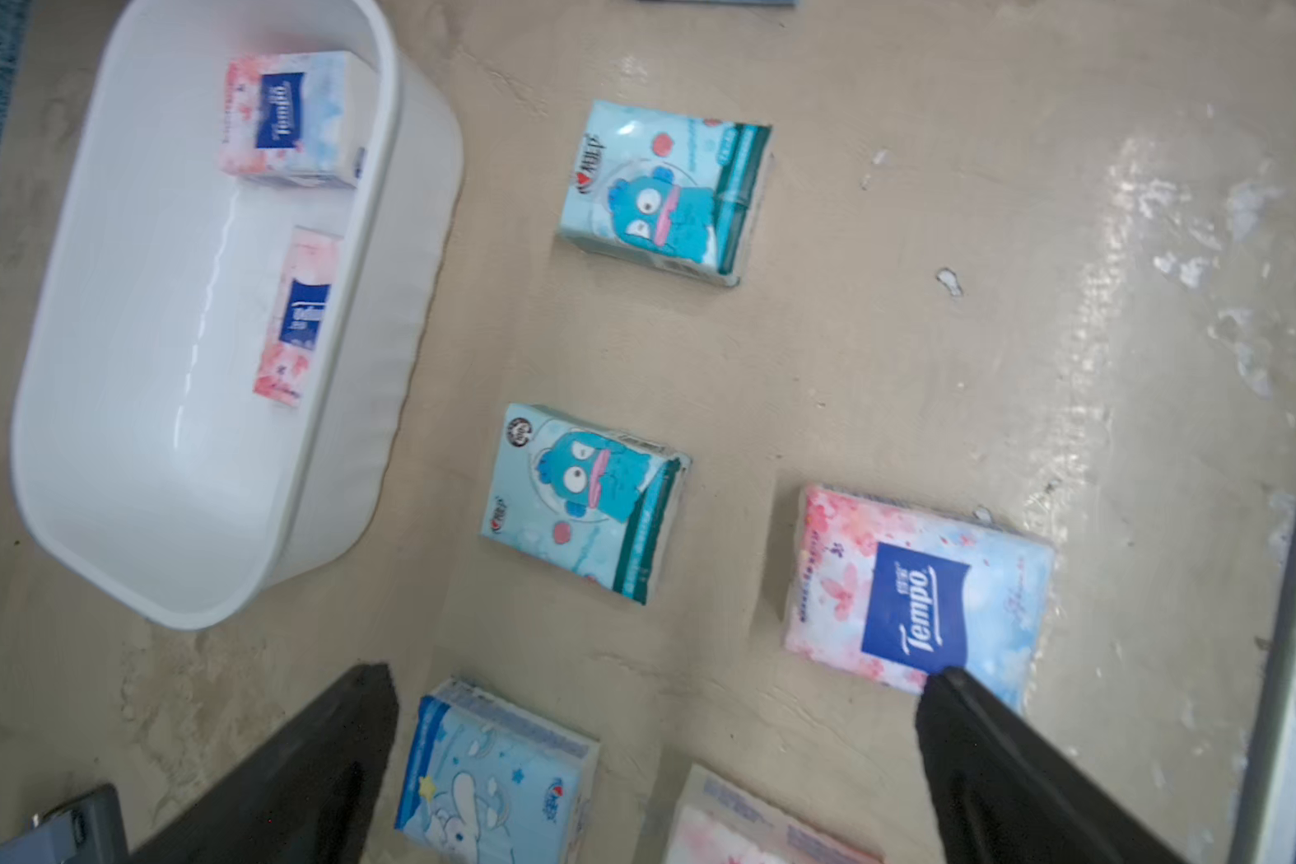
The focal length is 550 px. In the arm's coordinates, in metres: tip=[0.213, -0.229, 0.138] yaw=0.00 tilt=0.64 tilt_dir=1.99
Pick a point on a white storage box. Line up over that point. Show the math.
White storage box: at (189, 488)
Where the gripper would land: (754, 553)
Offset right in the picture ≈ -0.280 m
Offset up in the picture ≈ 0.020 m
Picture right, in the arm's axes = (cos(yaw), sin(yaw)) = (cos(0.00), sin(0.00)) = (1.000, 0.000)
Picture up, in the arm's axes = (-sin(yaw), cos(yaw)) = (0.000, 1.000)
Move = offset right × picture right + offset up × picture up = -0.280 × (1.000, 0.000) + 0.020 × (0.000, 1.000) = (-0.280, 0.020) m
Target = tip + move = (0.213, -0.229) + (-0.280, 0.020) = (-0.067, -0.209) m
Length of the move = √((-0.280)² + 0.020²) = 0.281 m
Lined up before the move (within 0.02 m)? 0.281 ≥ 0.02, so no
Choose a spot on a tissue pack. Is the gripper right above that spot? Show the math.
Tissue pack: at (920, 591)
Where the gripper would land: (754, 553)
Offset right in the picture ≈ 0.054 m
Offset up in the picture ≈ -0.003 m
Picture right, in the arm's axes = (cos(yaw), sin(yaw)) = (cos(0.00), sin(0.00)) = (1.000, 0.000)
Picture up, in the arm's axes = (-sin(yaw), cos(yaw)) = (0.000, 1.000)
Move = offset right × picture right + offset up × picture up = 0.054 × (1.000, 0.000) + (-0.003) × (0.000, 1.000) = (0.054, -0.003) m
Target = tip + move = (0.213, -0.229) + (0.054, -0.003) = (0.267, -0.232) m
Length of the move = √(0.054² + (-0.003)²) = 0.054 m
Lined up (within 0.02 m)? 0.054 ≥ 0.02, so no
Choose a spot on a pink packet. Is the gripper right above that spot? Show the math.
Pink packet: at (316, 252)
Where the gripper would land: (754, 553)
Offset right in the picture ≈ -0.175 m
Offset up in the picture ≈ 0.115 m
Picture right, in the arm's axes = (cos(yaw), sin(yaw)) = (cos(0.00), sin(0.00)) = (1.000, 0.000)
Picture up, in the arm's axes = (-sin(yaw), cos(yaw)) = (0.000, 1.000)
Move = offset right × picture right + offset up × picture up = -0.175 × (1.000, 0.000) + 0.115 × (0.000, 1.000) = (-0.175, 0.115) m
Target = tip + move = (0.213, -0.229) + (-0.175, 0.115) = (0.038, -0.114) m
Length of the move = √((-0.175)² + 0.115²) = 0.209 m
Lined up (within 0.02 m)? 0.209 ≥ 0.02, so no
